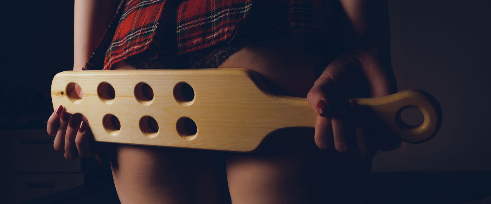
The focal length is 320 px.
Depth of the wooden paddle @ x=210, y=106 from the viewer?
The depth is 36.6 cm.

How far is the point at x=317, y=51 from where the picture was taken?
38.3 cm from the camera.

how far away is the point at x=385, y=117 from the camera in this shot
30.8 cm, roughly.

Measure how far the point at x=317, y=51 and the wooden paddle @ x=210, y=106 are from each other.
I get 14.5 cm.

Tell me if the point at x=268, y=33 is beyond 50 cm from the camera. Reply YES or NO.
NO

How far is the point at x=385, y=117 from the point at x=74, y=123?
They're about 39.8 cm apart.

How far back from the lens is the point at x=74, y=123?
Looks like 44.5 cm.

